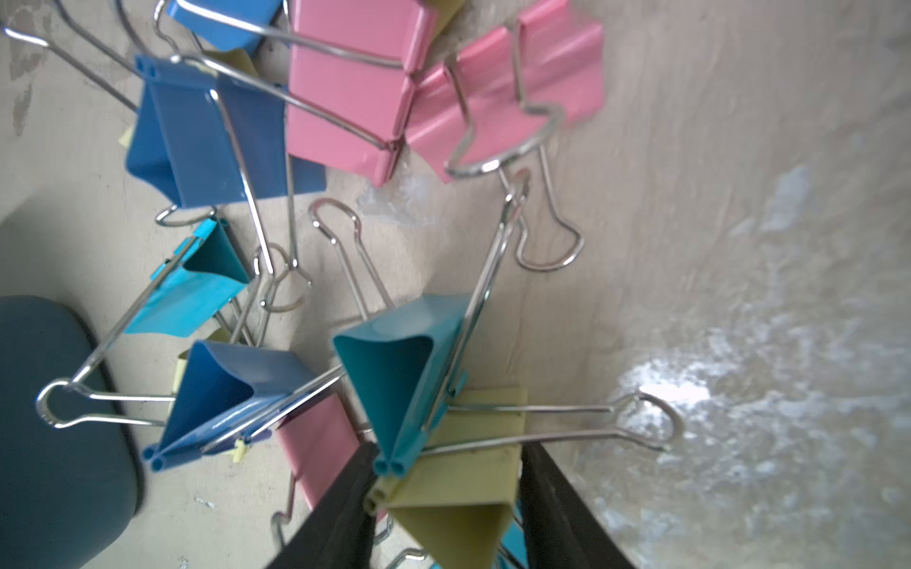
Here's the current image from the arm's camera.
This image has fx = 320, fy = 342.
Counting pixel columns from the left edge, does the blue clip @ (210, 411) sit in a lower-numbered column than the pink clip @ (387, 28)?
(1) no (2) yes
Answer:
2
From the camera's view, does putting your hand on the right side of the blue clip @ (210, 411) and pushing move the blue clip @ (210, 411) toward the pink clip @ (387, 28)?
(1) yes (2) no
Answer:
2
